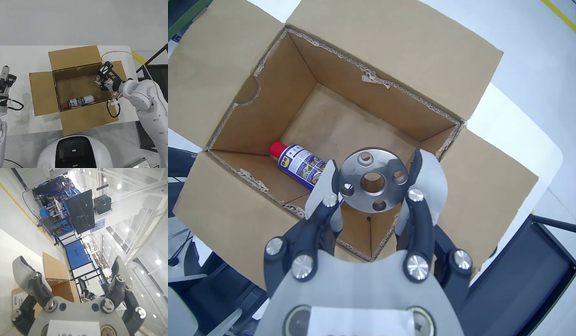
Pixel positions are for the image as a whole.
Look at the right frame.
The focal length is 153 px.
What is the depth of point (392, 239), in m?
0.204
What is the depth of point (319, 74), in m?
0.320
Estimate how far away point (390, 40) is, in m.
0.204
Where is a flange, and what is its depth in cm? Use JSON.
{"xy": [387, 163], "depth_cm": 10.6}
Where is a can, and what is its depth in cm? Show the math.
Pixel: (301, 162)
Opposite edges: (287, 174), (304, 148)
Apparent span = sqrt((304 - 287)^2 + (174 - 148)^2) = 31 px
Actual span ≈ 6.1 cm
Depth = focal length * actual span / apparent span = 153 * 6.1 / 31 = 30.1 cm
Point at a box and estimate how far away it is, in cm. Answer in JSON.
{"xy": [391, 47], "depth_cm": 20.4}
